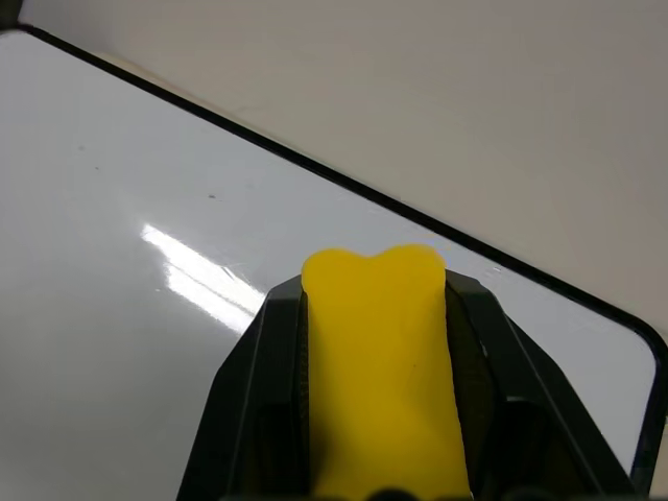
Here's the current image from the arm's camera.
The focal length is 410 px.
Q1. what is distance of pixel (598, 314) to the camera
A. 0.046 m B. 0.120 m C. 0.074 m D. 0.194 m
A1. B.

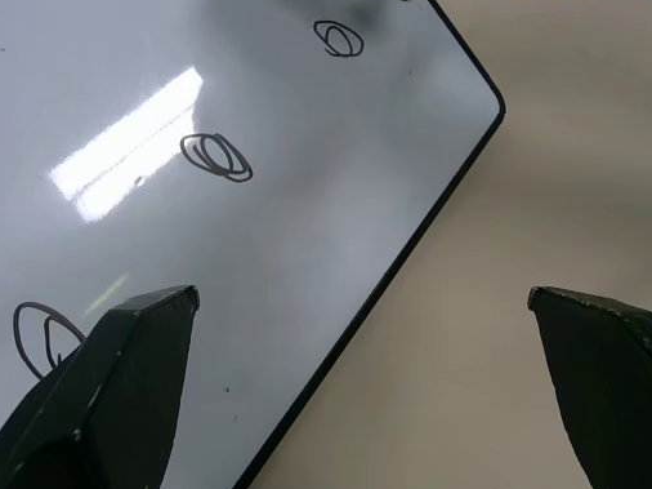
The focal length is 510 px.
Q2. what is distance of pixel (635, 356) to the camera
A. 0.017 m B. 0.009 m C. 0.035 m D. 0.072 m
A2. D.

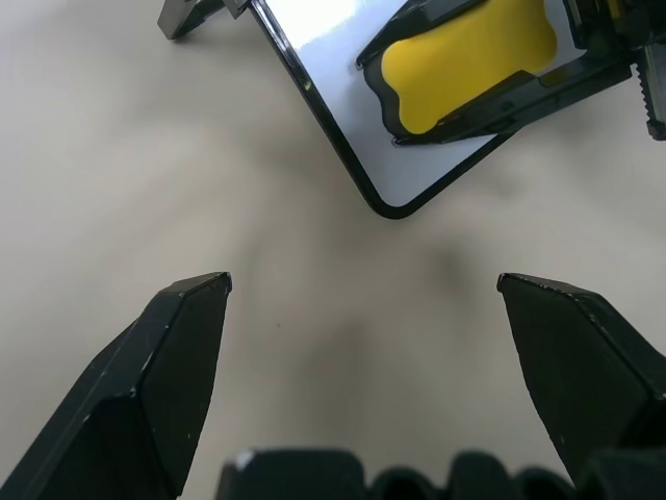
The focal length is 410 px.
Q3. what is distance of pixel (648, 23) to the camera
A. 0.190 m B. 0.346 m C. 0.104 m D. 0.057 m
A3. C.

